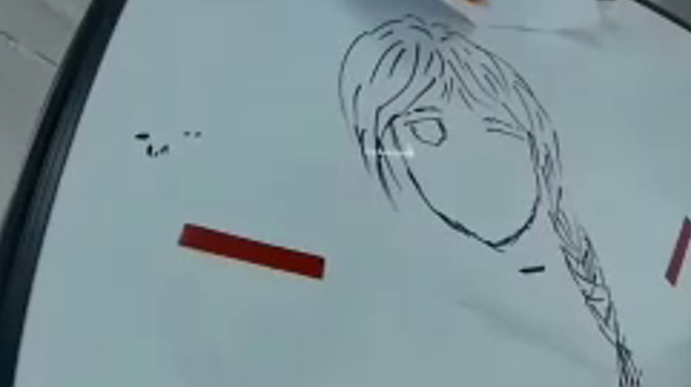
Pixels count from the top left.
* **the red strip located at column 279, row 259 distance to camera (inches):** 7.3
